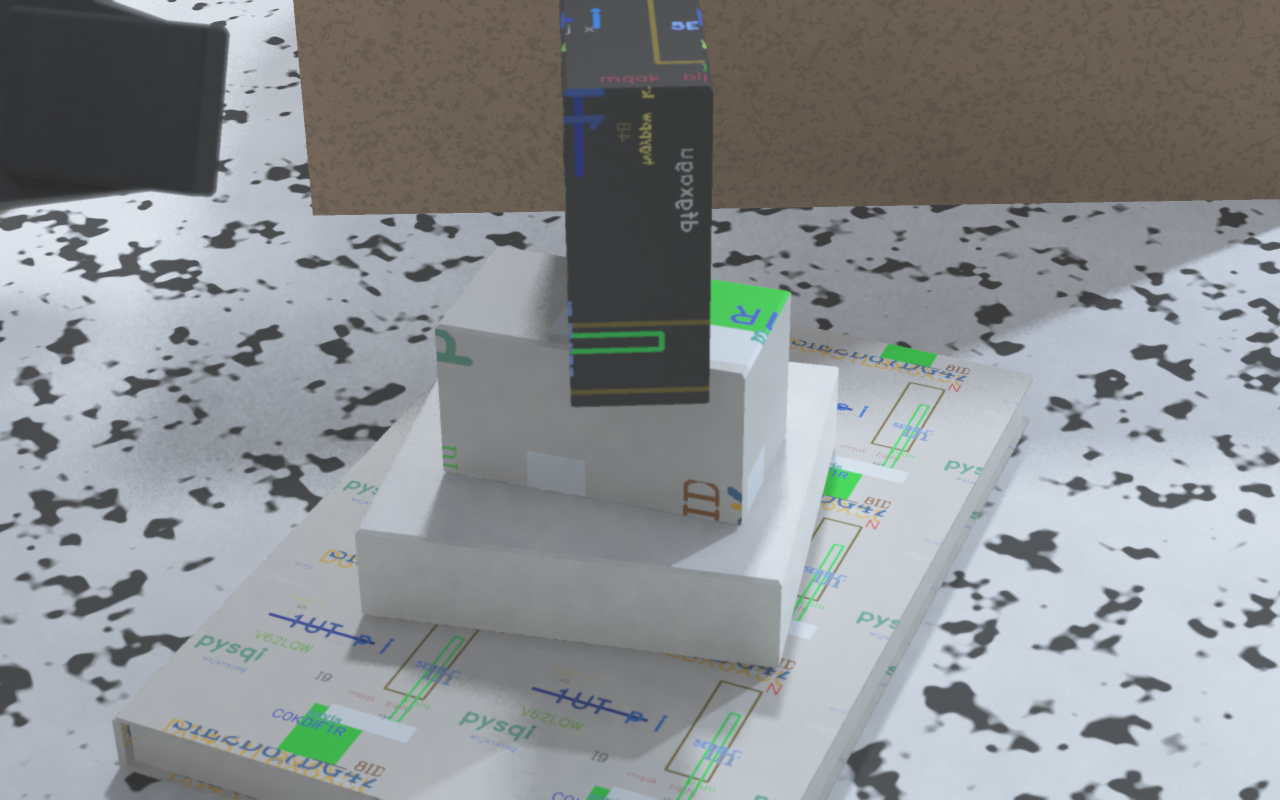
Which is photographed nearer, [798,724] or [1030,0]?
[798,724]

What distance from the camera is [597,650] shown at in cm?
47.5

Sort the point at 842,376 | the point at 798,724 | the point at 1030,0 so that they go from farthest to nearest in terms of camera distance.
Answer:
the point at 1030,0, the point at 842,376, the point at 798,724

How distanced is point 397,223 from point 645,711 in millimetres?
240

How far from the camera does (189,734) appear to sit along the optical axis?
454 mm

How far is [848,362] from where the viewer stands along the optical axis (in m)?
0.569

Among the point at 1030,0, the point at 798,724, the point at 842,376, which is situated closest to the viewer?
the point at 798,724

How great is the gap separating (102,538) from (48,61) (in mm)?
261

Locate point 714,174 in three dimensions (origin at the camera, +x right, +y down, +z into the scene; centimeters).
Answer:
(2.1, -6.4, 66.0)

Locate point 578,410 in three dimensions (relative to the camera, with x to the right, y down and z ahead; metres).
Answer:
(-0.012, 0.002, 0.470)

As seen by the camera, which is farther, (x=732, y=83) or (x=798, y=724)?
(x=732, y=83)

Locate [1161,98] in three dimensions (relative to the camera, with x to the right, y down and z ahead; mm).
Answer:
(147, -85, 651)

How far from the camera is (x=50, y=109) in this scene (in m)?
0.287

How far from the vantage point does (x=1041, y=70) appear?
645 millimetres

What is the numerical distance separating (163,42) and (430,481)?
21.6 cm

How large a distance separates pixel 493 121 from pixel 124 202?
0.113 metres

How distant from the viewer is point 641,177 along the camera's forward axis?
1.367 ft

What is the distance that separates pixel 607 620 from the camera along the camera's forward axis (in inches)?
18.57

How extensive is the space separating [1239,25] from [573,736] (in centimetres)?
30.9

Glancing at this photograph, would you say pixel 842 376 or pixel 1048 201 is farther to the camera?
pixel 1048 201

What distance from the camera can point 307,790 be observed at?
44.9 cm

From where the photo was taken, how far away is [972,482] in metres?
0.525

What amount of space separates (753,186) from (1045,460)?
0.476ft
